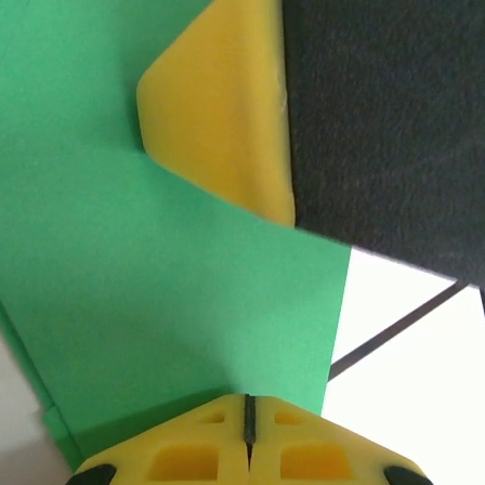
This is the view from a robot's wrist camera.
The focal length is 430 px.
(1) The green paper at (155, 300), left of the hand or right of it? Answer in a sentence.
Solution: Compared with the jaws, the green paper at (155, 300) is off to the left.
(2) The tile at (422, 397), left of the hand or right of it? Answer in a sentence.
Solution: Compared with the jaws, the tile at (422, 397) is off to the right.
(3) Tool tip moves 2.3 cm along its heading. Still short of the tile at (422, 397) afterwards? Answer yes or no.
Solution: yes
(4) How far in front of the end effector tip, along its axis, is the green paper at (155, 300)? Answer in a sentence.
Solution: In the gripper's forward direction, the gap from the tips to the green paper at (155, 300) measures 0.2 in.
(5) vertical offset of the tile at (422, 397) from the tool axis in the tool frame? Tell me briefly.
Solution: You'd move 1.2 in down.
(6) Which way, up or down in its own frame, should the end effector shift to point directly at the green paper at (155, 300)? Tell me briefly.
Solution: It's up in the gripper's frame.
